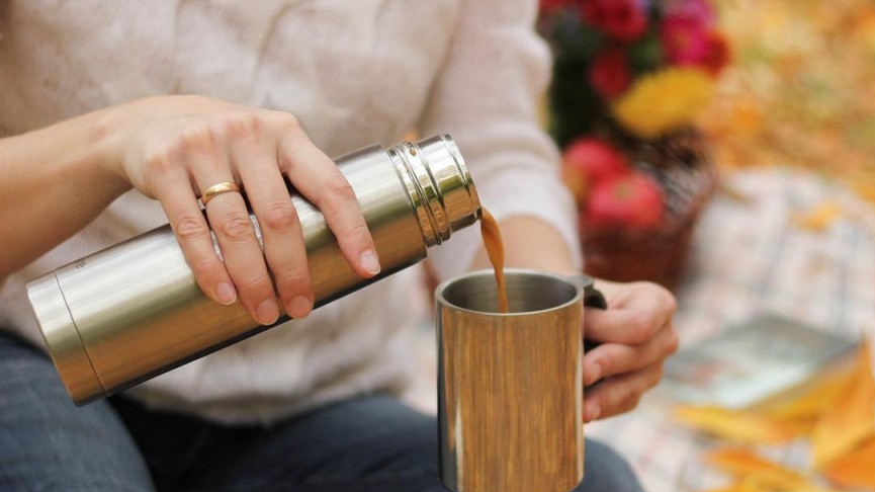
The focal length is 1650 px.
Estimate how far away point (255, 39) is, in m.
0.94
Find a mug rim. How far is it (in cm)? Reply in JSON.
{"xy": [507, 273], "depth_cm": 87.7}
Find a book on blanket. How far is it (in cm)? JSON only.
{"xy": [754, 362], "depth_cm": 144.0}
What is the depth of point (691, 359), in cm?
146.4
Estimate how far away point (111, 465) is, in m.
0.89
